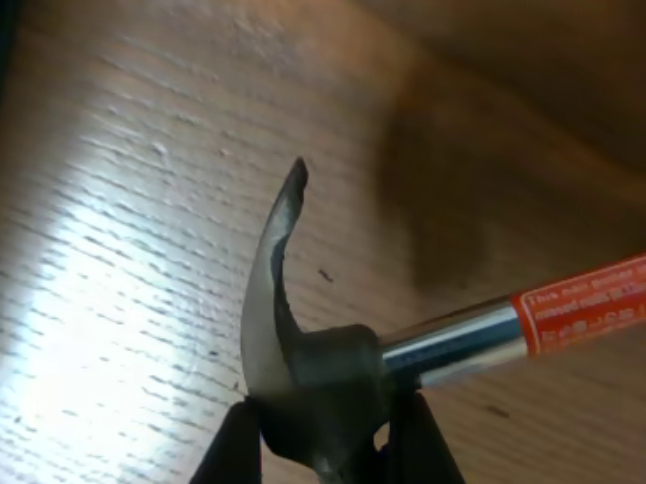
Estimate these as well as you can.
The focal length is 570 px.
Please determine whether the small hammer at (311, 362) is closer to the camera than the point at (341, 2). Yes or no?
Yes
Find the distance between the point at (21, 193) and the camera.
That's 5.3 inches.
How far is the point at (185, 313) from me, looking through this camera?
I'd say 5.7 inches.
Checking: how far is the point at (469, 256) from my camera right now?
Its depth is about 5.6 inches.
